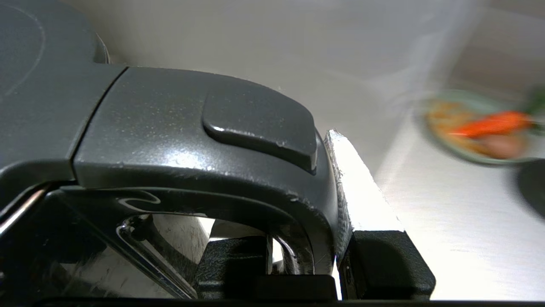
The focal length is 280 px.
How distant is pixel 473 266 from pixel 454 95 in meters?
0.37

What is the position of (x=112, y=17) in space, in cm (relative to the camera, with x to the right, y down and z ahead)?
(-24.3, -21.8, 42.3)

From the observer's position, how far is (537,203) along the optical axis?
1.404 ft

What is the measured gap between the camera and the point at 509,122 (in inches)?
19.72

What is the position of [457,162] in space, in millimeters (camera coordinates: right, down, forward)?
(335, 6, 494)

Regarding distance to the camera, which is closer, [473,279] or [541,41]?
[473,279]

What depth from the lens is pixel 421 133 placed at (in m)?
0.54

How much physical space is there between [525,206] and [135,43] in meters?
0.67

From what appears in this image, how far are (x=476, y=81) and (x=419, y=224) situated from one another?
1.229ft

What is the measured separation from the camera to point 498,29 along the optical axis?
0.51 metres

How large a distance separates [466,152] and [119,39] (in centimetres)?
62.0

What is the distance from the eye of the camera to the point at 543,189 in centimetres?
43.9

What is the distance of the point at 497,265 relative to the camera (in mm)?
379

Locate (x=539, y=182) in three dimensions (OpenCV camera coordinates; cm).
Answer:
(43.6, 3.8, 44.7)

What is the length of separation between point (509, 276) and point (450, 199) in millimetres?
124

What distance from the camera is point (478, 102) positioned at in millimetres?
574

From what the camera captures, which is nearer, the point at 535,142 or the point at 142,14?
the point at 142,14

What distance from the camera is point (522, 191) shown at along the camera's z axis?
44.5 centimetres

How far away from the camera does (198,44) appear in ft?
1.24

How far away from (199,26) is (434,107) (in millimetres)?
476

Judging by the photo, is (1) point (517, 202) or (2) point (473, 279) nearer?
(2) point (473, 279)
